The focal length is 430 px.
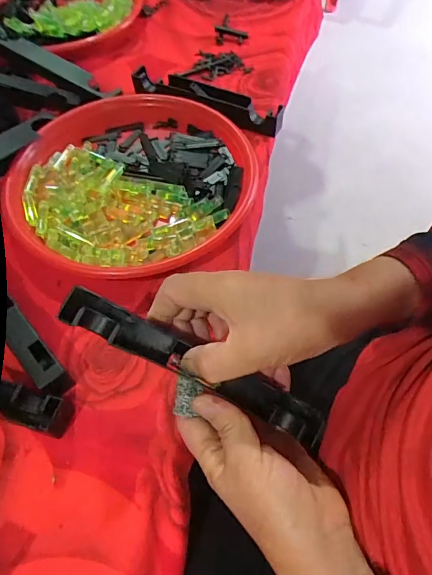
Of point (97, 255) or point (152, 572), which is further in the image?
point (97, 255)

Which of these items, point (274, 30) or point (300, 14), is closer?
point (274, 30)

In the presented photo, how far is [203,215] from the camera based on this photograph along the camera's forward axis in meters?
0.431

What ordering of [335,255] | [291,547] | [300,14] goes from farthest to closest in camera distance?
[335,255] > [300,14] > [291,547]

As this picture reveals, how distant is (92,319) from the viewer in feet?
0.942

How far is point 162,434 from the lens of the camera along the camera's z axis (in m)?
0.335

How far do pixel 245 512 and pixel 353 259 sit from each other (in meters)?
0.898

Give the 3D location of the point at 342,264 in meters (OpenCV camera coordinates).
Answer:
(0.318, -0.059, 1.068)

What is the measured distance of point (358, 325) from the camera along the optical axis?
26.7 centimetres

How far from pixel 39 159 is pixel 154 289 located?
231mm

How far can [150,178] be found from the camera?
454 millimetres

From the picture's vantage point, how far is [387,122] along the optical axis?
5.246ft

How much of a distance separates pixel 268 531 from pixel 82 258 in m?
0.276

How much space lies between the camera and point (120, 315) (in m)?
0.297

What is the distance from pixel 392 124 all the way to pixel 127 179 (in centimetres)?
148.3

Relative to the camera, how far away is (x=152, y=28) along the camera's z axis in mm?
611

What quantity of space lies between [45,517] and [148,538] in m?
0.077

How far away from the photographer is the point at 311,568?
9.51 inches

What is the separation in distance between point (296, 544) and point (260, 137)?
0.410 meters

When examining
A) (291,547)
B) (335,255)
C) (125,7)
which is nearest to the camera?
(291,547)

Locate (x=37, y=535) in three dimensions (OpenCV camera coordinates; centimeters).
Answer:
(-12.8, 17.8, 30.7)

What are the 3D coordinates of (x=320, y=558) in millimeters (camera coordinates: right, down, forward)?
(60, 156, 243)

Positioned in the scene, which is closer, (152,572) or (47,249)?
(152,572)
